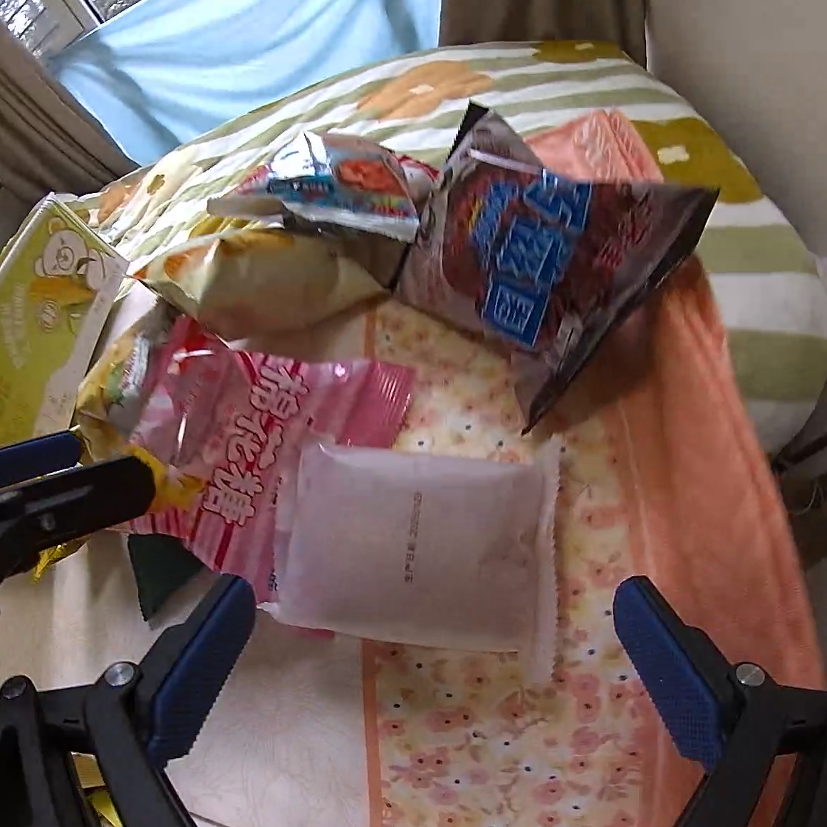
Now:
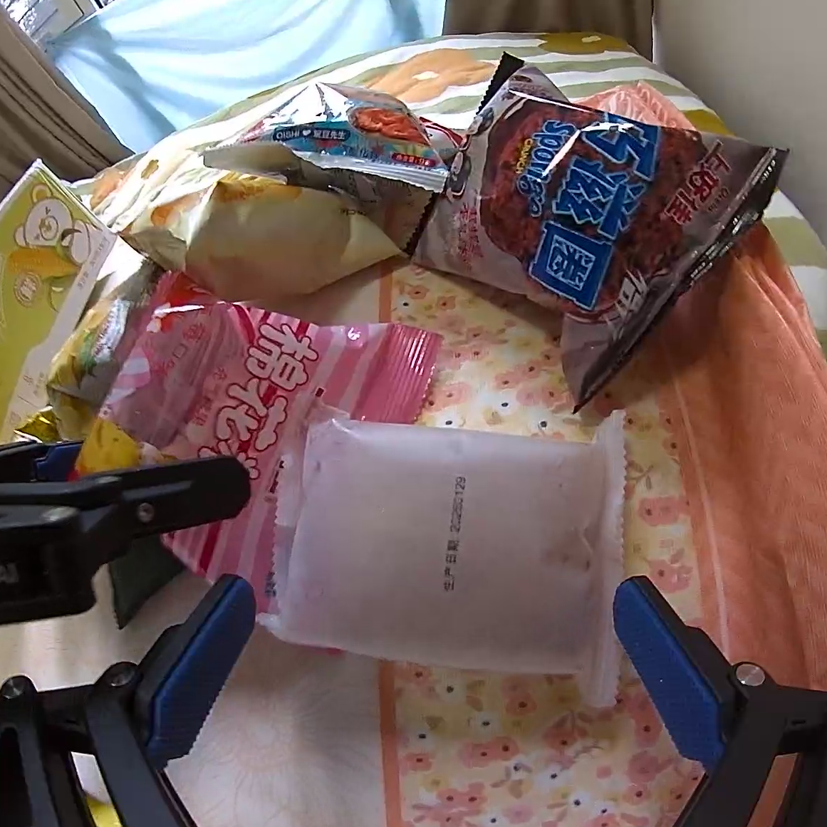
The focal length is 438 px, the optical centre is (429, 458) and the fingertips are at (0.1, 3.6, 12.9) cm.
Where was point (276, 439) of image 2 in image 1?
[275, 460]
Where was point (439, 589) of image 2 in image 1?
[402, 582]
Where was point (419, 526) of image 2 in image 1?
[386, 532]
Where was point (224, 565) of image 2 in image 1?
[235, 563]
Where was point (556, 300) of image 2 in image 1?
[505, 340]
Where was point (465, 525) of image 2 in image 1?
[421, 530]
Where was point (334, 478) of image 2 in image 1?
[321, 492]
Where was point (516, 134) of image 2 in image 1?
[469, 195]
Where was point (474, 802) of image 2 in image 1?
[440, 764]
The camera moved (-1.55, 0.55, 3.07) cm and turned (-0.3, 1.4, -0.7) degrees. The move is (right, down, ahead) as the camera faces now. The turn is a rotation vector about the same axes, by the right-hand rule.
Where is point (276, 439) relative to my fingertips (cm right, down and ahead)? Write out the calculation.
Same point in image 1: (275, 460)
Lens distortion: too large to triangulate
Depth ≈ 13.1 cm
Right of the camera ≈ -4.8 cm
Down from the camera ≈ -0.6 cm
Offset = (right, down, depth) − fingertips = (-4.8, -0.6, 13.1) − (0.1, 3.6, 12.9) = (-4.9, -4.2, 0.2) cm
If I closed now, would that point be between the fingertips? no
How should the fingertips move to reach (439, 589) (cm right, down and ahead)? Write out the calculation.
Same point in image 1: (402, 582)
Lens distortion: small
Corrected for the turn = (402, 582) rotated by (0.3, -1.4, 0.7) degrees = (390, 579)
Shift in x = 390 − 439 = -49 px
Pixels from centre = 390 − 429 = -39 px
Depth = (focal length × move right − pixels from centre × move ahead) / shift = (438 × (-1.55) − (-39) × 3.07) / (-49) = (-678.9 − (-119.73)) / (-49) = -559.17 / (-49) = 11.4 cm
Right of the camera = (x − centre x) × depth / focal length = (439 − 429) × 11.4 / 438 = 0.3 cm
Down from the camera = (y − centre y) × depth / focal length = (589 − 458) × 11.4 / 438 = 3.4 cm
Offset = (right, down, depth) − fingertips = (0.3, 3.4, 11.4) − (0.1, 3.6, 12.9) = (0.2, -0.2, -1.5) cm
If I closed now, would that point be between the fingertips? yes
